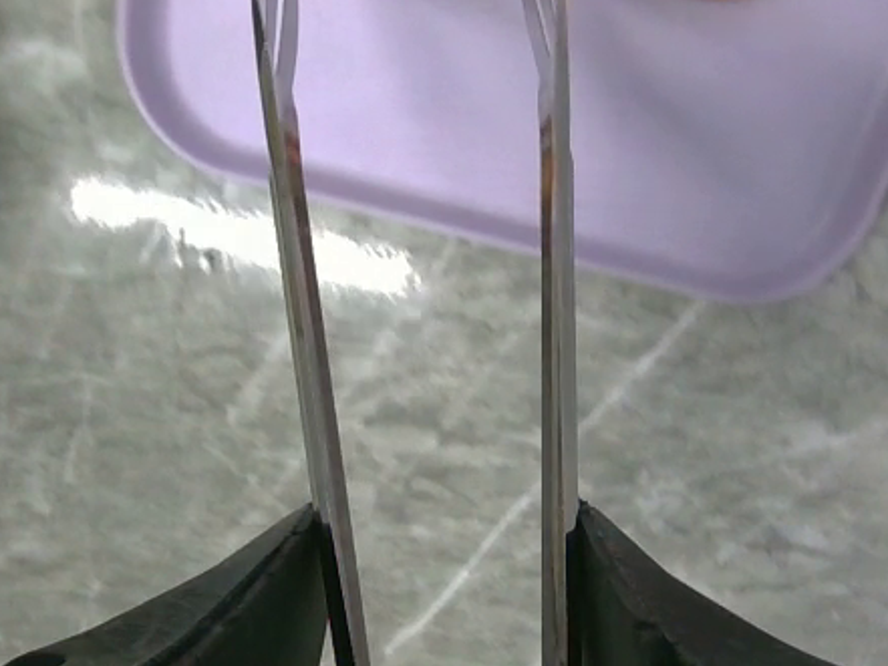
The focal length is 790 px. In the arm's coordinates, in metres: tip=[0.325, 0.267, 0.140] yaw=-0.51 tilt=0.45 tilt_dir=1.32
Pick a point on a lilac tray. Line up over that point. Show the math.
Lilac tray: at (746, 125)
Going straight down, the gripper lands at: (511, 319)
Gap right in the picture: about 0.067 m
Gap up in the picture: about 0.061 m
Picture right, in the arm's axes = (cos(yaw), sin(yaw)) = (cos(-0.51), sin(-0.51)) = (0.873, -0.488)
Picture up, in the arm's axes = (-sin(yaw), cos(yaw)) = (0.488, 0.873)
Move = gap right * picture right + gap up * picture up = 0.067 * (0.873, -0.488) + 0.061 * (0.488, 0.873) = (0.088, 0.021) m
New position = tip + move = (0.325, 0.267) + (0.088, 0.021) = (0.413, 0.288) m
Length of the move = sqrt(0.088^2 + 0.021^2) = 0.090 m
Lined up to begin with (within 0.02 m)? 0.090 >= 0.02, so no
